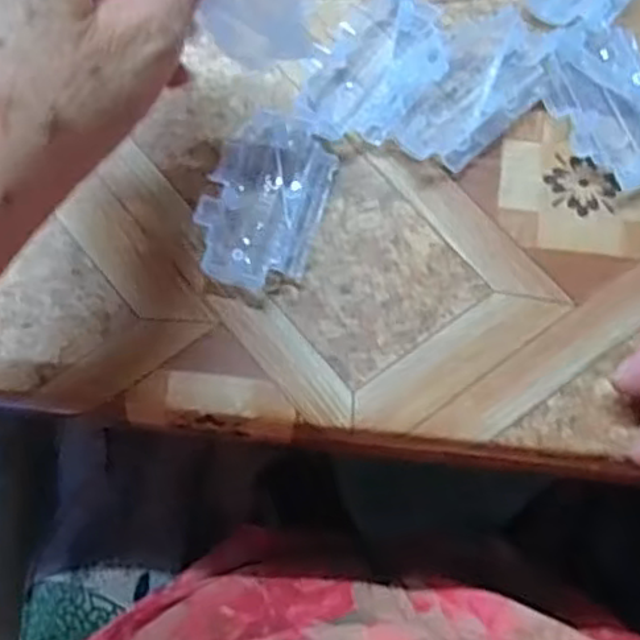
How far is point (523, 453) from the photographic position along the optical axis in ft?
1.023

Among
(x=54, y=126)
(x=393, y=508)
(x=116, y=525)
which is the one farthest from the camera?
(x=393, y=508)

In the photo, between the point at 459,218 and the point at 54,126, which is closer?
the point at 54,126

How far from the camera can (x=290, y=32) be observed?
0.270m

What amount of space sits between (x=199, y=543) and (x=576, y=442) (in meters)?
0.212

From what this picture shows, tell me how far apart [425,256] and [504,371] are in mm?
52

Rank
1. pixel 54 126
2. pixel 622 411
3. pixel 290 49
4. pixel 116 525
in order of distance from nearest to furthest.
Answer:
1. pixel 54 126
2. pixel 290 49
3. pixel 622 411
4. pixel 116 525

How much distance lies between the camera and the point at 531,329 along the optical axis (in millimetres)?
316

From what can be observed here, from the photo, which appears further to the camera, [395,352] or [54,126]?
[395,352]

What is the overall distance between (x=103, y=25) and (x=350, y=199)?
0.461 feet

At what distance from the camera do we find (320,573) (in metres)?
0.423

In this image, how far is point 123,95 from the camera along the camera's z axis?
8.29 inches

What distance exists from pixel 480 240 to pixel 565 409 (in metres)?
0.069

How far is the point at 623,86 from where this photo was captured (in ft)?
1.082

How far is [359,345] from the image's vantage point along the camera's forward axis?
0.314 meters

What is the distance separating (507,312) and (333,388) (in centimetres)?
7.2

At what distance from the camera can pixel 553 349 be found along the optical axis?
31.5 cm

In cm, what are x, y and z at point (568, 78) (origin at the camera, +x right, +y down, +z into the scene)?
(9.9, -9.7, 33.4)

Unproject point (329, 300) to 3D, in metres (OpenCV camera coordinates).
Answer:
(0.003, -0.008, 0.317)

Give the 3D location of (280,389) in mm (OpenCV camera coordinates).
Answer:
(-15, 25, 309)

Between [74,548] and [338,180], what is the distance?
25.5 cm

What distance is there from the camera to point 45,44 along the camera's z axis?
19.7cm

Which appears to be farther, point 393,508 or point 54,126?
point 393,508
